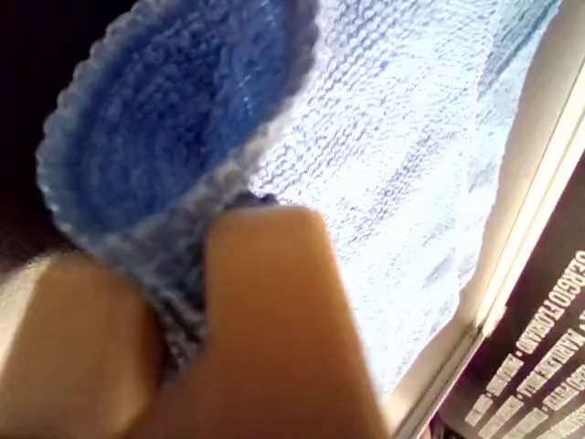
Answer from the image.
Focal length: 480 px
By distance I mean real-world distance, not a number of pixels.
The direct distance between pixel (x=580, y=110) and pixel (x=426, y=407) works out to 16.3 inches.
Comparing how far pixel (x=580, y=110) and pixel (x=426, y=407) are from the camera, the nearer is pixel (x=580, y=110).
